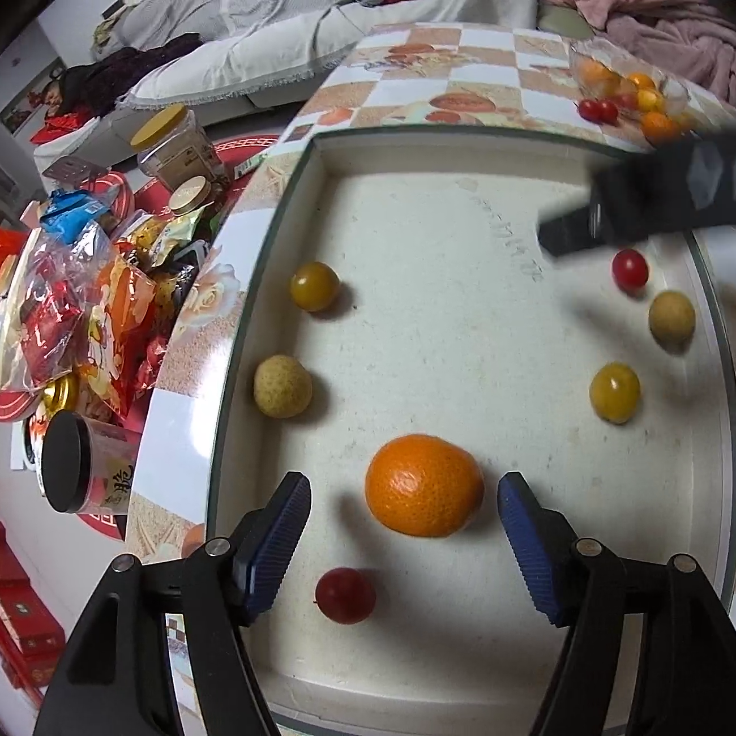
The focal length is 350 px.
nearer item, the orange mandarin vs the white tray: orange mandarin
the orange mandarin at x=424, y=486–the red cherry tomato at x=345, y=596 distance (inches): 2
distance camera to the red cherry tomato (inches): 4
